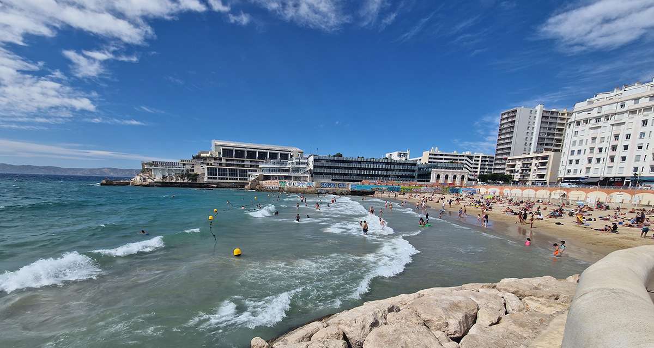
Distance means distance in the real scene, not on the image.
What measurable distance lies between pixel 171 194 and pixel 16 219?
47393mm

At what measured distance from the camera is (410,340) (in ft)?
18.6

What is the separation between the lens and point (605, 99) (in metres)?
55.6

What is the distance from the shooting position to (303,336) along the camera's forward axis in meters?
7.09

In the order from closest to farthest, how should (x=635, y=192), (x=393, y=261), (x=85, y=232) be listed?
(x=393, y=261)
(x=85, y=232)
(x=635, y=192)

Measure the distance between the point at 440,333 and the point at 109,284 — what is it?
14.9 m

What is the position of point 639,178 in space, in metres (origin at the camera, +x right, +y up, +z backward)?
(53.58, -0.75, -44.56)

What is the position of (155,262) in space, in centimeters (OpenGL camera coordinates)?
(-1035, -535, -1565)

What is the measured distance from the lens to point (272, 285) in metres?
12.6

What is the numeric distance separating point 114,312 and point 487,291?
1385 centimetres

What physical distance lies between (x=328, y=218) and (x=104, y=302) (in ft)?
84.0

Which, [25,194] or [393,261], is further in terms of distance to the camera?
[25,194]

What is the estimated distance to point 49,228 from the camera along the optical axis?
2483 cm

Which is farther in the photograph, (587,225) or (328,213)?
(328,213)

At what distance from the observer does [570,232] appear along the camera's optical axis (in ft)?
85.7

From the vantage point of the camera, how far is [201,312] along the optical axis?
399 inches

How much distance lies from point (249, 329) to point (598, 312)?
373 inches

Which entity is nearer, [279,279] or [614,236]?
[279,279]

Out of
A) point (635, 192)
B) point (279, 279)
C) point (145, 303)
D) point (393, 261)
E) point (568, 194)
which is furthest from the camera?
point (568, 194)

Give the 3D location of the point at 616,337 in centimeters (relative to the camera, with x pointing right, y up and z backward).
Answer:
(218, -123, -196)

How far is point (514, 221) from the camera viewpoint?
33.7 meters

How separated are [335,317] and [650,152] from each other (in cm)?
6633

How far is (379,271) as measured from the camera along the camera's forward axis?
47.1 feet
